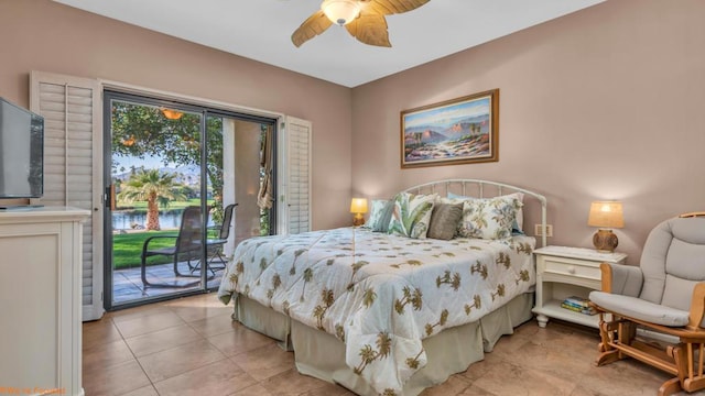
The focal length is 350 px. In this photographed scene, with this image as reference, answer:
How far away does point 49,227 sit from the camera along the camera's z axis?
163 cm

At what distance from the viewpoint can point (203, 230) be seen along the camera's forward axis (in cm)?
384

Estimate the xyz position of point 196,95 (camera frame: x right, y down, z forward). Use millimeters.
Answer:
(-1637, -1082, 3666)

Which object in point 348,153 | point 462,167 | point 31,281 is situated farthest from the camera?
point 348,153

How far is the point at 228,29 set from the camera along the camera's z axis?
3.33 metres

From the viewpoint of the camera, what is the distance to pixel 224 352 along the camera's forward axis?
244 centimetres

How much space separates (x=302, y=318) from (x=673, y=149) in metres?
2.92

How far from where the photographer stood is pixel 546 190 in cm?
321

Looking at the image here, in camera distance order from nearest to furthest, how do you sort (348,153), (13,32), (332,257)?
(332,257) < (13,32) < (348,153)

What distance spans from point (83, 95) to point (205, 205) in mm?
1461

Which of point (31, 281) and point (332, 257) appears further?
point (332, 257)

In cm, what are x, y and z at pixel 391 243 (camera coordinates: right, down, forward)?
(32, 37, 281)

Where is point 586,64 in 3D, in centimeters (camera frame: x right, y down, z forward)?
(199, -114, 296)

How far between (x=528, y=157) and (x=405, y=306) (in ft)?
7.50

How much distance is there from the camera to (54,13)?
2.90 meters

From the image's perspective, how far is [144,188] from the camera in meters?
3.53

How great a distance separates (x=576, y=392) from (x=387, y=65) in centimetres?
365

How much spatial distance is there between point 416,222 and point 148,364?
2.25 m

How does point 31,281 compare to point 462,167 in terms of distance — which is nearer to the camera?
point 31,281

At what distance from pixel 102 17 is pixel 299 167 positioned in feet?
7.84

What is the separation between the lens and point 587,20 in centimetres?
295

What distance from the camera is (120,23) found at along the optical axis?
320cm
